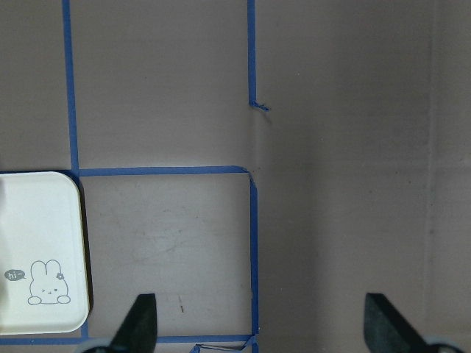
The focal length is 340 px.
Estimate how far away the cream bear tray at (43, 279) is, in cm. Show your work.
True span ≈ 22.9 cm
Edge pixels: (44, 172), (44, 332)
Span in the image = 332 - 172 = 160 px
Depth = focal length * true span / span in the image = 340 * 22.9 / 160 = 48.7 cm
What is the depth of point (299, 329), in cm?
48.4
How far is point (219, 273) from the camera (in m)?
0.474
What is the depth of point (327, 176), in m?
0.464
